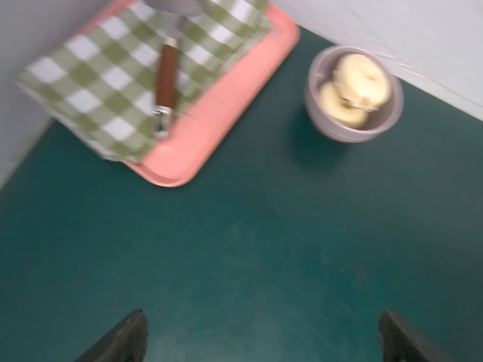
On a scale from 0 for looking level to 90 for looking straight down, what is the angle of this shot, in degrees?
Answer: 71 degrees.
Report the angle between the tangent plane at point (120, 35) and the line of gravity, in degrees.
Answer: 80 degrees.
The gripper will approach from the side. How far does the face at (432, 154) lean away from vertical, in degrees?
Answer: 90 degrees.
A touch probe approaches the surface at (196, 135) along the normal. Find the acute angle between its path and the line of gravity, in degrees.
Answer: 8 degrees.
